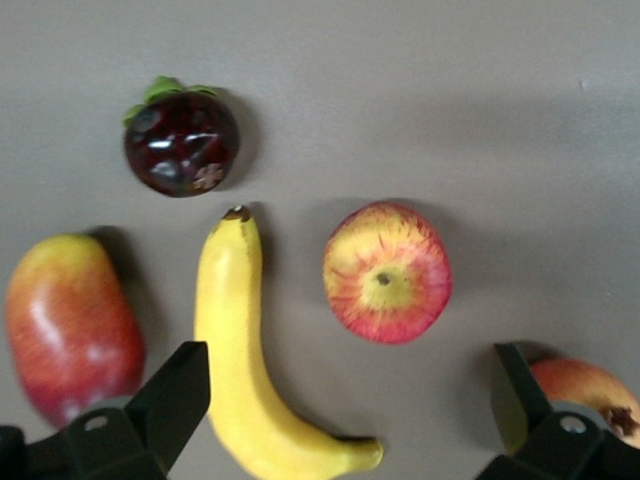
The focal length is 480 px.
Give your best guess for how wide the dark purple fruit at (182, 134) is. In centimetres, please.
Around 5.7 cm, I'd say.
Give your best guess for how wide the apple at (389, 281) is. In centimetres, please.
Around 7.0 cm, I'd say.
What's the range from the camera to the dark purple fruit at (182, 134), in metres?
Close to 0.248 m.
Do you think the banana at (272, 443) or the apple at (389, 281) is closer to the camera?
The apple sits closer.
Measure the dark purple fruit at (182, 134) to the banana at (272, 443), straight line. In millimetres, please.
Estimated: 192 mm.
